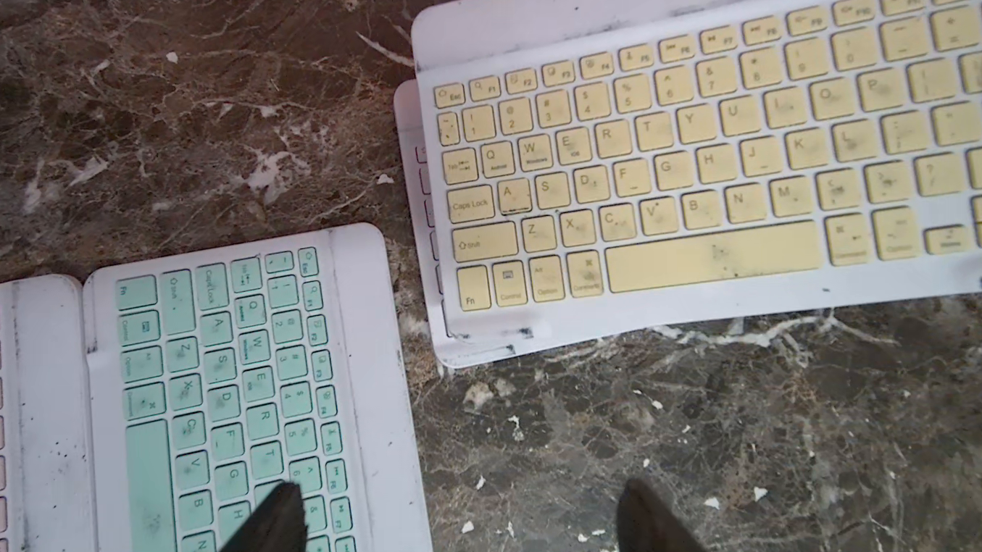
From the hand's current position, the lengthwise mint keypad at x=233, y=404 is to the left.
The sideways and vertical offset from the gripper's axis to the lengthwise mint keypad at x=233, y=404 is 4.3 in to the left and 3.6 in down.
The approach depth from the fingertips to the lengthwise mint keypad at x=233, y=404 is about 4.5 in.
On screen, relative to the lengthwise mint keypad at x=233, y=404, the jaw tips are lower.
